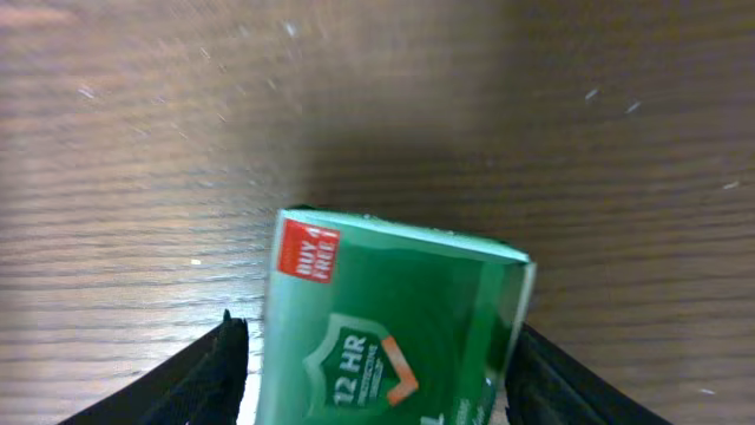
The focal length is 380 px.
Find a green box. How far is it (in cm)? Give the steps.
Position in the image: (399, 296)
Endpoints: (267, 314), (514, 341)
Apparent span = sqrt((514 - 267)^2 + (341 - 314)^2) = 248 px
Real span: about 4.9 cm
Distance = focal length * real span / apparent span = 380 * 4.9 / 248 = 7.5 cm
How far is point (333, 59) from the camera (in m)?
0.100
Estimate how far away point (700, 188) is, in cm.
9.6
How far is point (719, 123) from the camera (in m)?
0.094
